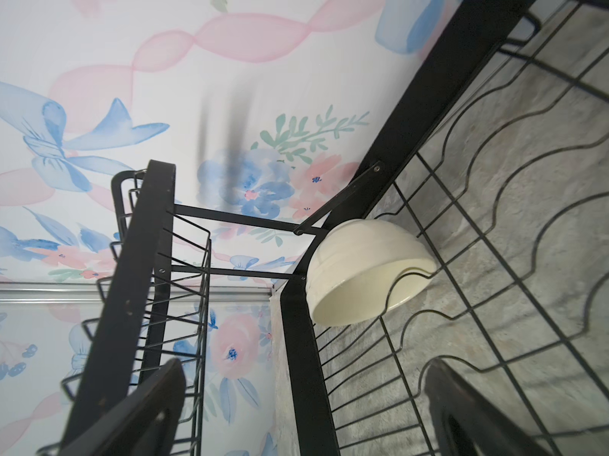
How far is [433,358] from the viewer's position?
223 millimetres

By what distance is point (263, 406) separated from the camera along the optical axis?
23.97 inches

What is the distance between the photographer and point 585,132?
0.155 metres

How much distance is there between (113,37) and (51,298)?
0.563 metres

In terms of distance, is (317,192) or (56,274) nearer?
(317,192)

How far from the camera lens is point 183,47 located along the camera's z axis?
21.6 centimetres

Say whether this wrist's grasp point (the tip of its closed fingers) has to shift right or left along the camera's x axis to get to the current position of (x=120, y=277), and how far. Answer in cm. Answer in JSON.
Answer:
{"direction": "left", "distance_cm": 9.9}

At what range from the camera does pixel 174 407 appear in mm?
75

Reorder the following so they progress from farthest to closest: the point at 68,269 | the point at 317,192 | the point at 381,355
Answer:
the point at 68,269 → the point at 317,192 → the point at 381,355

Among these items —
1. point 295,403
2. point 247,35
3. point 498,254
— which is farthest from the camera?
point 295,403

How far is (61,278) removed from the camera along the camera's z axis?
52.7cm

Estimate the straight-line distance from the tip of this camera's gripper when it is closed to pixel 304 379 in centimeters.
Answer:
27.9

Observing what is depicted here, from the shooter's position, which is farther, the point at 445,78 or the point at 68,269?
the point at 68,269

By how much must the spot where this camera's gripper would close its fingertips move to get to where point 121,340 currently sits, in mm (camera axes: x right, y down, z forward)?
(-87, -2, 25)

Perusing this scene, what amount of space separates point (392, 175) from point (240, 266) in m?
0.398

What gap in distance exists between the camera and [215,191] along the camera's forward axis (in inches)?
14.36

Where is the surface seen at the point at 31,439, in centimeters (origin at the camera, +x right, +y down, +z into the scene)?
(-46.9, 34.2, 44.6)

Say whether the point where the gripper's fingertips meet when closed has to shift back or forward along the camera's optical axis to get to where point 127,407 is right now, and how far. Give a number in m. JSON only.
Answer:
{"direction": "back", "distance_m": 0.033}

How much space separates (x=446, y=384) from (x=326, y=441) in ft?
0.956

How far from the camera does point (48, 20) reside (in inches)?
7.65

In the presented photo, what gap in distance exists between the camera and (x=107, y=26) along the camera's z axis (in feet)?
0.656

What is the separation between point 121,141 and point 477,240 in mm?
366

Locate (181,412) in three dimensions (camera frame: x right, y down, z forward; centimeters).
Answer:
(-3.7, 5.3, 7.9)

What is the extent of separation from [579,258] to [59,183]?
510 millimetres

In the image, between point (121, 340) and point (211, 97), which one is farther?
point (211, 97)

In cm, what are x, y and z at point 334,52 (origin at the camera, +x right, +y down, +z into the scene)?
(2.7, -14.6, 22.9)

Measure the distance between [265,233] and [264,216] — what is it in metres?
0.054
